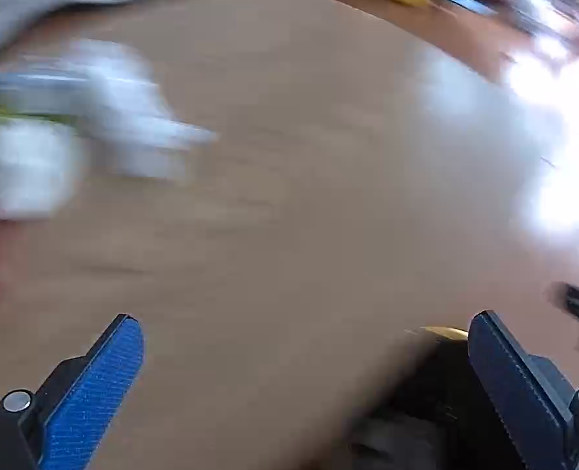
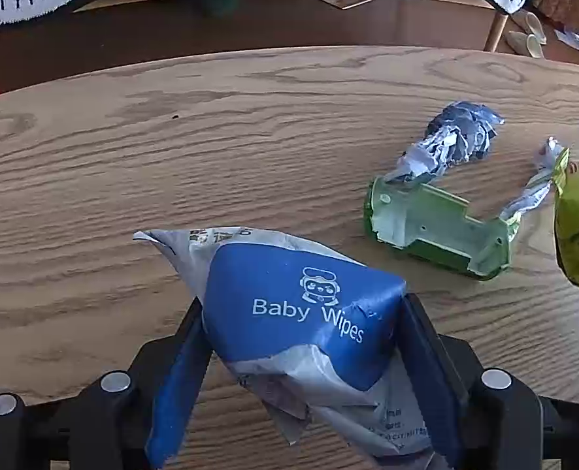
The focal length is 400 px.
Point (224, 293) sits 9.9 cm from the camera.
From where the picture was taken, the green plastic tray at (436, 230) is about 18.1 cm away.
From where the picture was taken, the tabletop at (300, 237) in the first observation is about 25.3 cm away.
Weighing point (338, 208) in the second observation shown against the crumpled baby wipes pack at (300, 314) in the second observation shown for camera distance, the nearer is the crumpled baby wipes pack at (300, 314) in the second observation shown.
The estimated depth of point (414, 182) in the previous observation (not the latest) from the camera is 29.0 cm.
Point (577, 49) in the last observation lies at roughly 144.8 cm from the camera.
